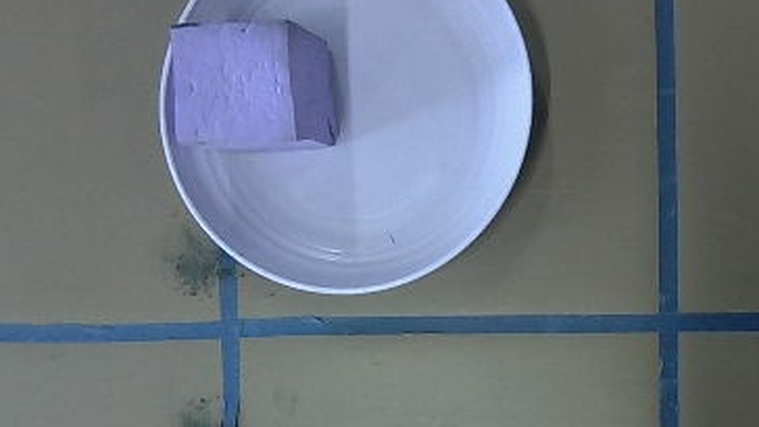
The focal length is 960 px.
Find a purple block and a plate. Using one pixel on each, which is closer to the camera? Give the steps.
Purple block: at (251, 82), depth ≈ 46.5 cm
Plate: at (361, 215), depth ≈ 52.1 cm
Depths: 46.5 < 52.1
Closer: purple block
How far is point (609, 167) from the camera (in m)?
0.509
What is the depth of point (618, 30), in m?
0.508
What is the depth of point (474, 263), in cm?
51.7
